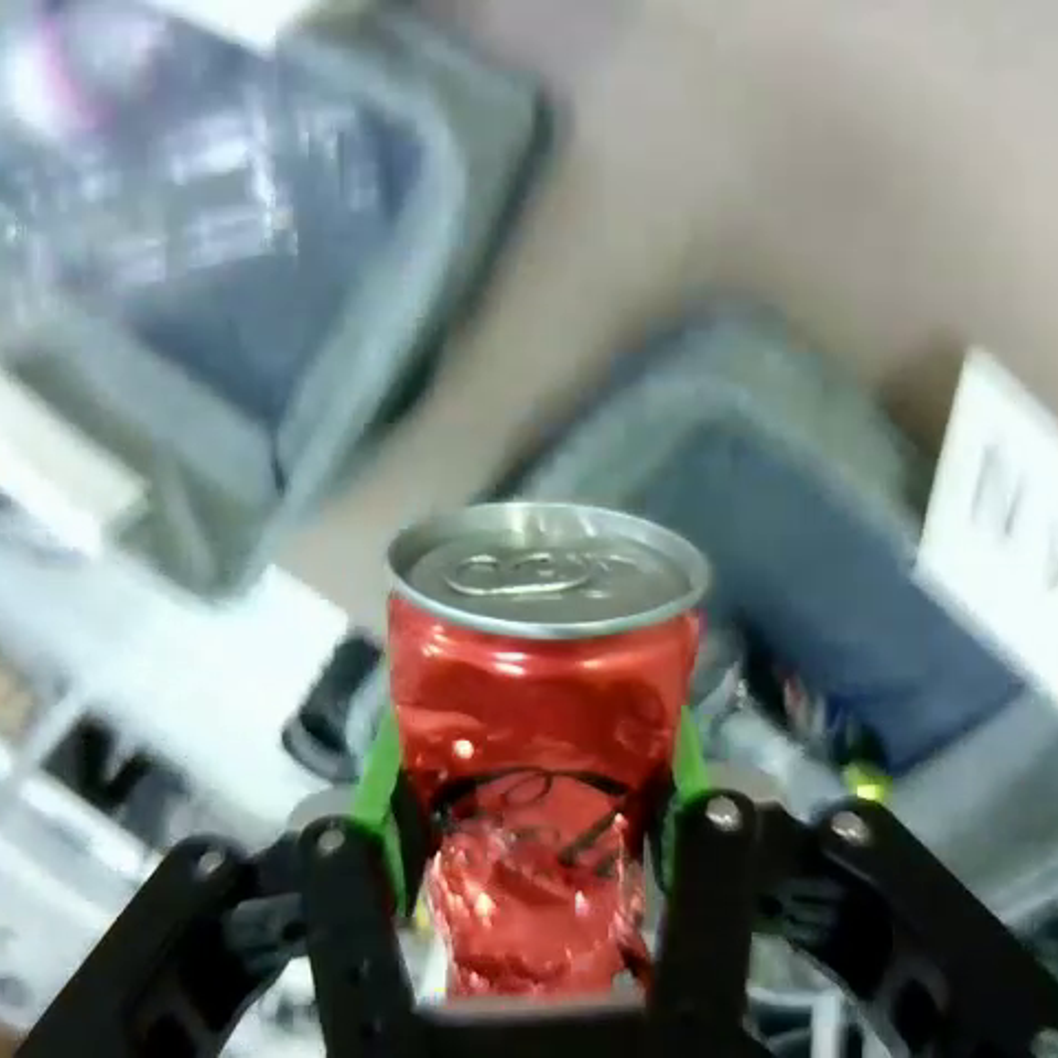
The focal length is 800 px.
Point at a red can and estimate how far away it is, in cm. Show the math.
Position in the image: (541, 618)
Edge pixels: (402, 749), (671, 749)
Apparent span = 671 - 402 = 269 px
True span: about 4.1 cm
Depth = focal length * true span / apparent span = 800 * 4.1 / 269 = 12.2 cm
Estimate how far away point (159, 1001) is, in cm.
8.1
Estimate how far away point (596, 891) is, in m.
0.118
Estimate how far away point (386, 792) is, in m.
0.113
